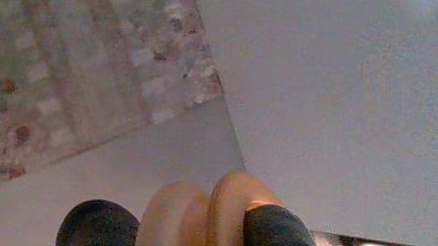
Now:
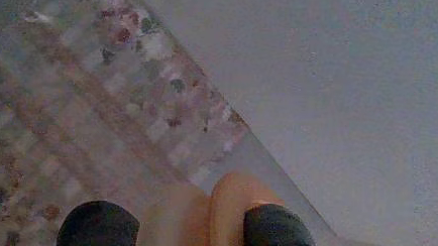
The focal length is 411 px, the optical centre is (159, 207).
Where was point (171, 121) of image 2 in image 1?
[157, 55]
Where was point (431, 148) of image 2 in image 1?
[389, 99]
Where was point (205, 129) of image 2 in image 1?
[185, 76]
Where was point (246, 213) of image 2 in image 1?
on the gripper
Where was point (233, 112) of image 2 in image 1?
[215, 73]
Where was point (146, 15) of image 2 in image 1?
out of view
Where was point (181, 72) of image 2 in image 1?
[184, 15]
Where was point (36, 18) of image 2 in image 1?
out of view
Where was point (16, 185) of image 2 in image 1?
out of view
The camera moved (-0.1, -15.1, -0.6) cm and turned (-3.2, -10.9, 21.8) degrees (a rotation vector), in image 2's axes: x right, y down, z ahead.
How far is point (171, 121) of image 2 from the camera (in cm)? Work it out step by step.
Same point in image 1: (157, 55)
Lens distortion: small
Without the rotation = (157, 55) rotated by (3.2, 10.9, -21.8) degrees = (172, 25)
Shift in y = 25 - 121 = -96 px
Pixels from centre = 25 - 207 = -182 px
Depth = (focal length × move down - pixels from centre × move ahead) / shift = (411 × (-15.1) - (-182) × (-0.6)) / (-96) = (-6206.1 - 109.2) / (-96) = -6315.3 / (-96) = 65.8 cm
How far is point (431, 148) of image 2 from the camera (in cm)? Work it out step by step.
Same point in image 1: (389, 99)
Lens distortion: small
Without the rotation = (389, 99) rotated by (3.2, 10.9, -21.8) degrees = (437, -48)
Shift in y = -48 - 148 = -196 px
Pixels from centre = -48 - 207 = -255 px
Depth = (focal length × move down - pixels from centre × move ahead) / shift = (411 × (-15.1) - (-255) × (-0.6)) / (-196) = (-6206.1 - 153) / (-196) = -6359.1 / (-196) = 32.4 cm
